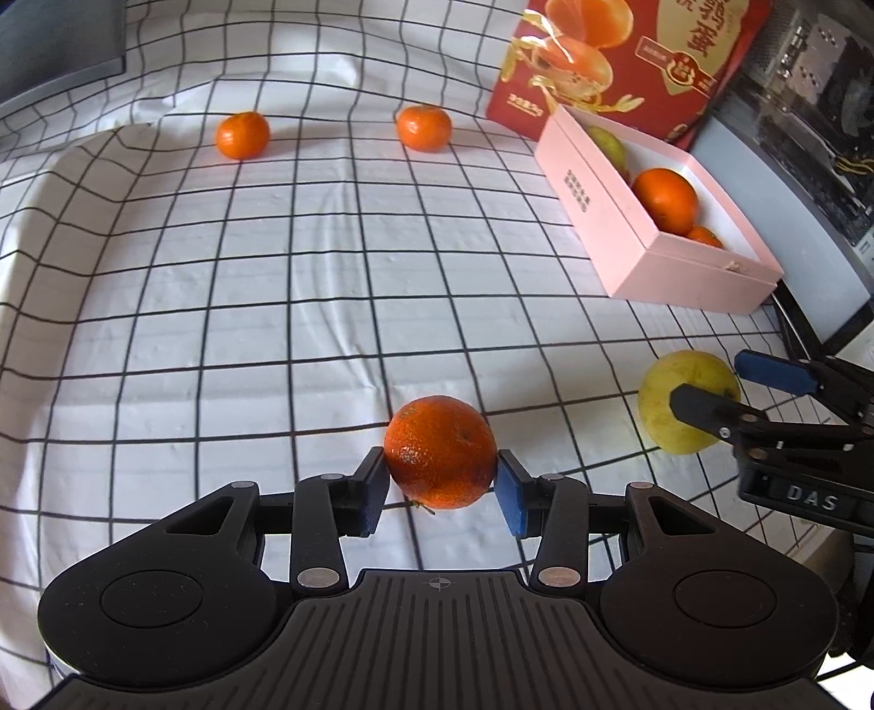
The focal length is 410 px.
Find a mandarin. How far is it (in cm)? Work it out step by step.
Position in the image: (440, 451)
Edges: (418, 398), (464, 507)
Span in the image = sqrt((464 - 418)^2 + (507 - 398)^2) = 118 px
True span: about 4.2 cm
Distance = focal length * true span / span in the image = 410 * 4.2 / 118 = 14.6 cm
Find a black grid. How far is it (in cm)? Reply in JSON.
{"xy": [272, 284], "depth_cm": 22.3}
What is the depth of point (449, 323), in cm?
23.6
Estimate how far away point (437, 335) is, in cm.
22.9
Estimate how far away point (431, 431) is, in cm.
13.6
